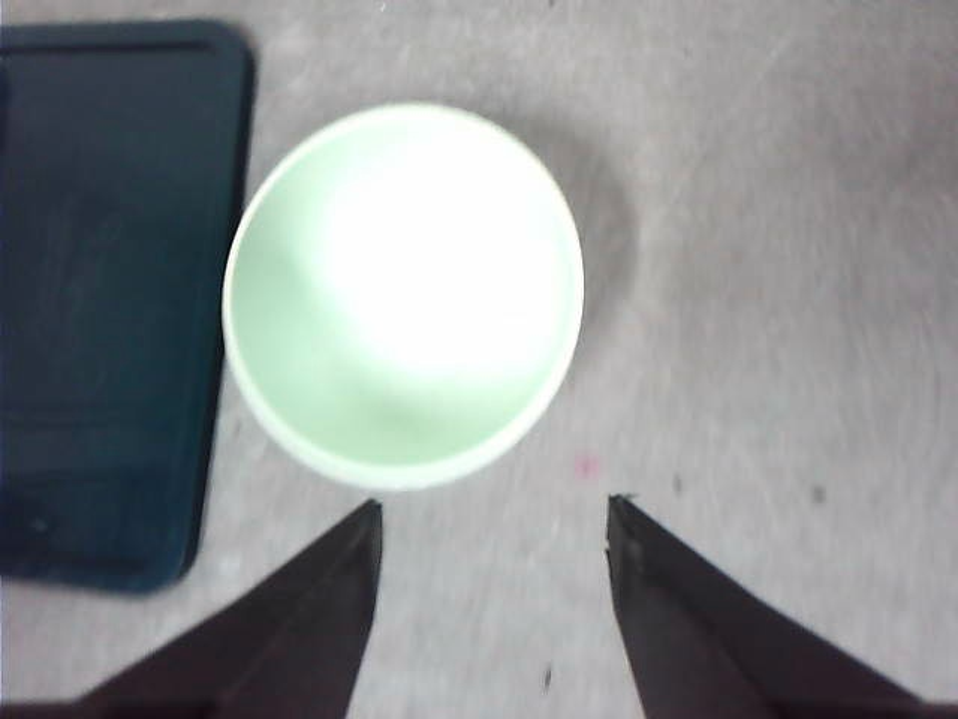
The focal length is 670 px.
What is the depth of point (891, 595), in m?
0.26
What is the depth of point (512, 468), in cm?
28.9
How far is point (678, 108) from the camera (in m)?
0.29
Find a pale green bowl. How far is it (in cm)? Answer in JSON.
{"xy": [404, 288], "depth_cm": 30.4}
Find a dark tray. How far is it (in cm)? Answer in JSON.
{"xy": [124, 119], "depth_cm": 32.9}
